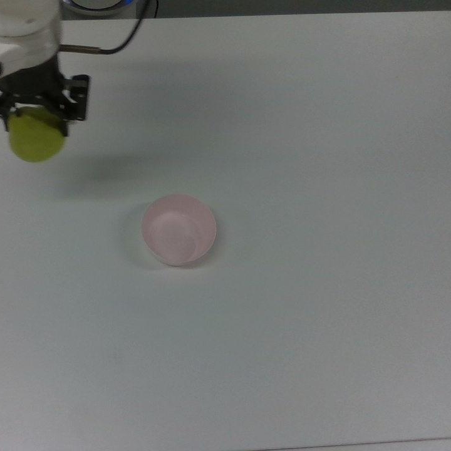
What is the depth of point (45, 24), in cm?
52.9
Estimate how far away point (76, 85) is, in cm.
65.1
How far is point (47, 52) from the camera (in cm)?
56.3
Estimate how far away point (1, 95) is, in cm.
69.5
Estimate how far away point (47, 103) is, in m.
0.662
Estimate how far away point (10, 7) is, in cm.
49.1
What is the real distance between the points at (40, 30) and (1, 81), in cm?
9.8
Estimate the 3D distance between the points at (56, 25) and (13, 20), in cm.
5.3
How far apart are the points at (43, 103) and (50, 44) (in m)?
0.115
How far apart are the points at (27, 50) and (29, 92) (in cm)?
7.5
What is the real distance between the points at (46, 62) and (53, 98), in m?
0.080
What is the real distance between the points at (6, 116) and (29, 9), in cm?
22.4
